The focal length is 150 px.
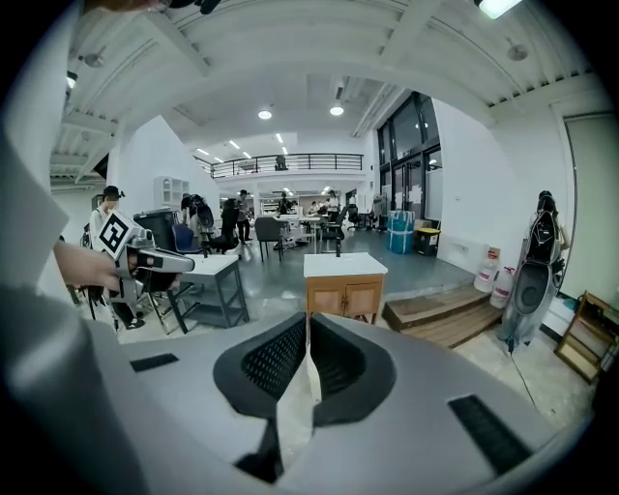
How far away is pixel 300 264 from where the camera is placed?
2.439m

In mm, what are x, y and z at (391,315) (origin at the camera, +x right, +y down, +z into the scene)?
(852, 743, 1347)

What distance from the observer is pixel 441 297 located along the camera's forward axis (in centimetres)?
138.0

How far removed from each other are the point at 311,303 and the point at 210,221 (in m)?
2.094

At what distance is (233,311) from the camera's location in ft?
4.491

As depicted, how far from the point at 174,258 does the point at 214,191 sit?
230.76 inches

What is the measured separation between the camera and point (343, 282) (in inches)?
39.04

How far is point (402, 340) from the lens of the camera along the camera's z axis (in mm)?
61

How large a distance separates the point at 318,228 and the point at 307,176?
4652 millimetres

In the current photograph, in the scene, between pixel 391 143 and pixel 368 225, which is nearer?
pixel 391 143

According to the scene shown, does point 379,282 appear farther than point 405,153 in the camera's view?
No

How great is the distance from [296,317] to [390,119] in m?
7.106

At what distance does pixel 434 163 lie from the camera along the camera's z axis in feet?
8.982

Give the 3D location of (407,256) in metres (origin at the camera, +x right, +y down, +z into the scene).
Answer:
(1.962, 0.230, 2.641)

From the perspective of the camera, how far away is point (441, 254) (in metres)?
2.385

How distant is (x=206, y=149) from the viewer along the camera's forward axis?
17.452ft

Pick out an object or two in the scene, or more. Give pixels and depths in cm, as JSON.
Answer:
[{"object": "railed mezzanine", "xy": [285, 163], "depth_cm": 621.6}]

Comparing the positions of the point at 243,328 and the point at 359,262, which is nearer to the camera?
the point at 243,328
